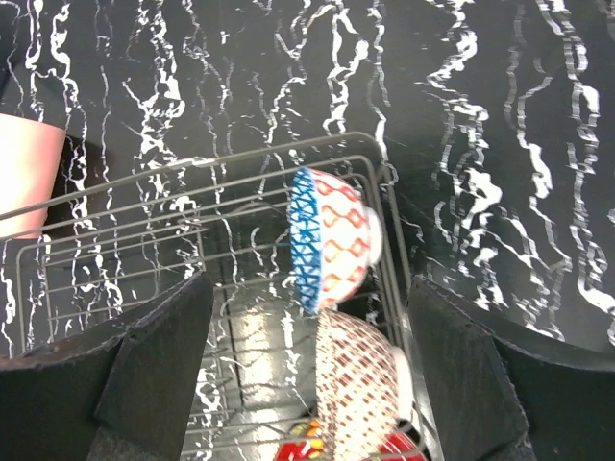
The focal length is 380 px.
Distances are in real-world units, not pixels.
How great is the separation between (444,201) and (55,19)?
20.91 inches

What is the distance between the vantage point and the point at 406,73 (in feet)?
1.272

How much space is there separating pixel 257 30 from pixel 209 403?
41.4 cm

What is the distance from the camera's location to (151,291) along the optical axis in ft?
1.374

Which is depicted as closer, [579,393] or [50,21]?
[579,393]

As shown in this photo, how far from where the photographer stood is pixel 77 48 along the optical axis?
467mm

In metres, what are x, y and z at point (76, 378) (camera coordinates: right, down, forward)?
(-0.041, 0.025, 0.064)

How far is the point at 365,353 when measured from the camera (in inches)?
10.25

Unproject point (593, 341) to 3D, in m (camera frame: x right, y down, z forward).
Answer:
(0.254, 0.096, 0.335)

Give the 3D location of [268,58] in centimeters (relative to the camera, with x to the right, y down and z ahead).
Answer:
(-4.8, -19.7, 41.8)

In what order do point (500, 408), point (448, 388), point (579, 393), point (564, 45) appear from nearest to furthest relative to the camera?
point (579, 393) → point (500, 408) → point (448, 388) → point (564, 45)

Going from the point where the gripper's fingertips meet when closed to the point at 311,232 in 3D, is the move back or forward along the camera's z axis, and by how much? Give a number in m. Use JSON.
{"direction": "forward", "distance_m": 0.119}

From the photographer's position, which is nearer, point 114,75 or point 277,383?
point 277,383

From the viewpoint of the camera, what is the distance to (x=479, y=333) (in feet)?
0.284

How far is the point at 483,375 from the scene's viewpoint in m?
0.082

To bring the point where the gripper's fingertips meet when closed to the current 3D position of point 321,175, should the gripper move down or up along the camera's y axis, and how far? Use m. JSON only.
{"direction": "up", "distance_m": 0.065}

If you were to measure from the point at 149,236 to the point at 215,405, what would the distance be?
0.199 m

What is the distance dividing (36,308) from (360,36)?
0.488 metres

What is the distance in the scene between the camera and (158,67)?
1.454ft

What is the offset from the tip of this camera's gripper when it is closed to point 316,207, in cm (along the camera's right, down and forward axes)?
(0.5, -3.8, 11.0)

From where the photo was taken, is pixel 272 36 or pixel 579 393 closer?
pixel 579 393

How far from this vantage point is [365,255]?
0.899 ft

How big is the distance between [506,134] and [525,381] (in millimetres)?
357

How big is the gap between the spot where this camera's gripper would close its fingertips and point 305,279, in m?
0.140

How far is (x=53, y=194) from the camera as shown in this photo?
0.454 metres

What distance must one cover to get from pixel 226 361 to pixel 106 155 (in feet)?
0.922

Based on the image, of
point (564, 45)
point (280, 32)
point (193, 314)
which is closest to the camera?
point (193, 314)
